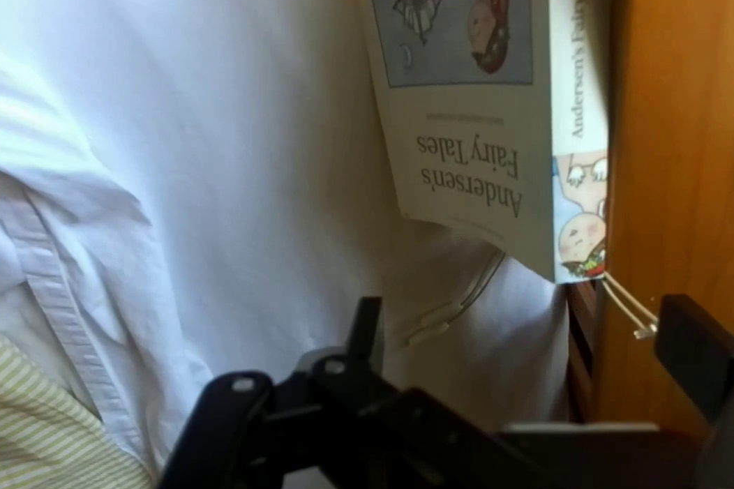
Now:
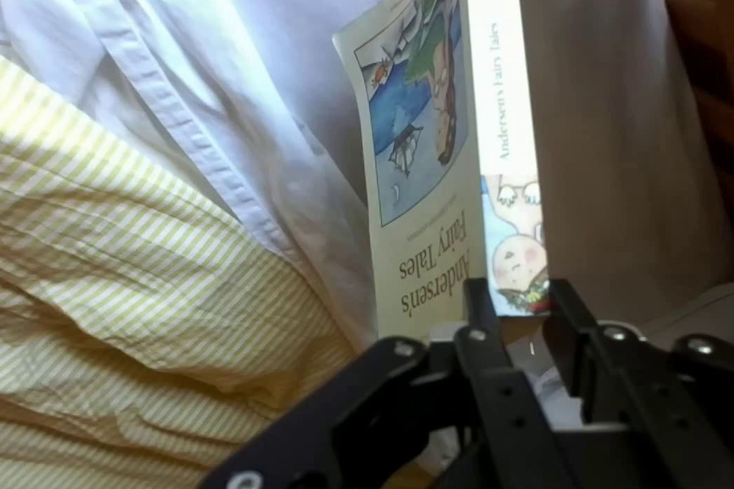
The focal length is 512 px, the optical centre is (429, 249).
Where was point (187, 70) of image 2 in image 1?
[100, 313]
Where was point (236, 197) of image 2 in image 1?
[105, 405]
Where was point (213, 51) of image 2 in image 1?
[131, 312]
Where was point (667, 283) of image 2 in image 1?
out of view
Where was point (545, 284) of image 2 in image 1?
on the gripper
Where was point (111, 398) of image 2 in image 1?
out of view
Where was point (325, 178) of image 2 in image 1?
hidden
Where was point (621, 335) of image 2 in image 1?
on the gripper
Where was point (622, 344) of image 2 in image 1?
on the gripper
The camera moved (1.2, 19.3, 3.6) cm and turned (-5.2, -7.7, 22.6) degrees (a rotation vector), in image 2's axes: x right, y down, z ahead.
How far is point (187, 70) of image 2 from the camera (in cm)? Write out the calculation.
Same point in image 1: (100, 313)
Lens distortion: small
Without the rotation = (100, 313) rotated by (5.2, 7.7, -22.6) degrees = (229, 363)
Disparity in y = 363 - 70 = 293 px
Pixels from centre = 363 - 249 = 114 px
Depth = (focal length * move down - pixels from centre * move ahead) / disparity = (512 * 19.3 - 114 * 3.6) / 293 = (9881.6 - 410.4) / 293 = 9471.2 / 293 = 32.3 cm
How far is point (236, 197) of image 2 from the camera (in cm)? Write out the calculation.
Same point in image 1: (105, 405)
Lens distortion: small
Without the rotation = (105, 405) rotated by (5.2, 7.7, -22.6) degrees = (267, 437)
Disparity in y = 437 - 197 = 240 px
Pixels from centre = 437 - 249 = 188 px
Depth = (focal length * move down - pixels from centre * move ahead) / disparity = (512 * 19.3 - 188 * 3.6) / 240 = (9881.6 - 676.8) / 240 = 9204.8 / 240 = 38.4 cm
